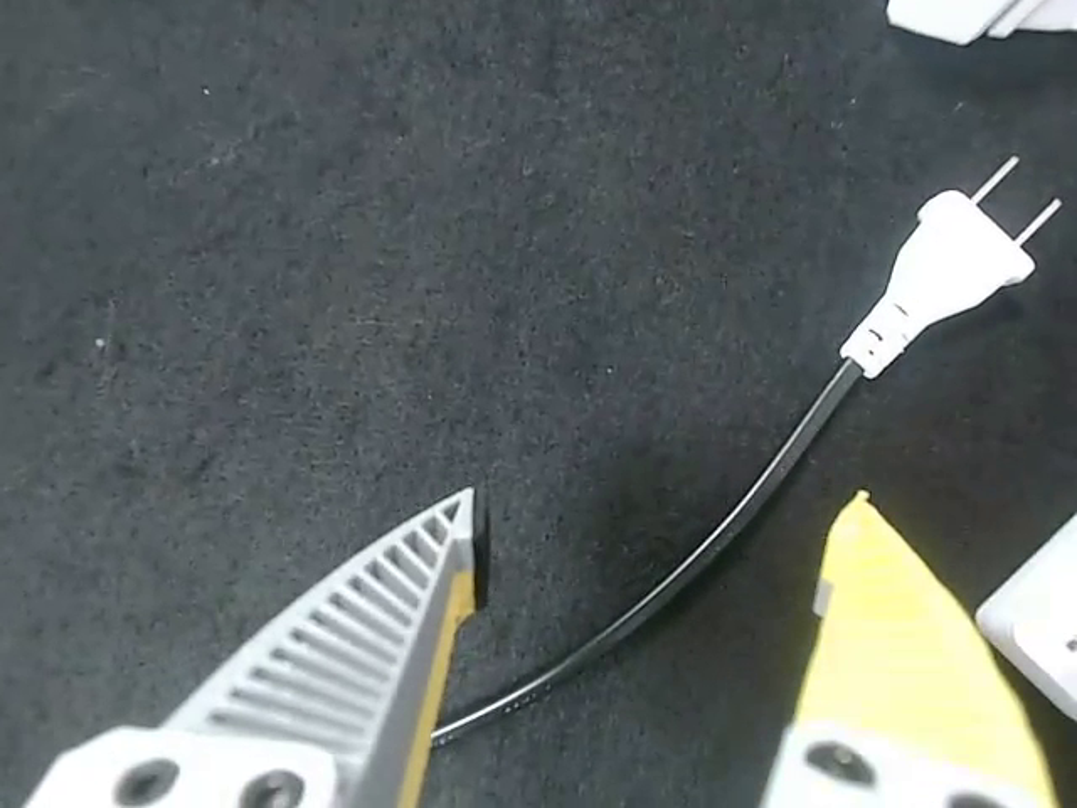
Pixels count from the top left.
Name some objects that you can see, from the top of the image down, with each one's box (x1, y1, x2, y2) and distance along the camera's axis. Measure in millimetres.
white plastic object: [840, 157, 1060, 379], 156 mm
white plastic object: [976, 517, 1077, 720], 149 mm

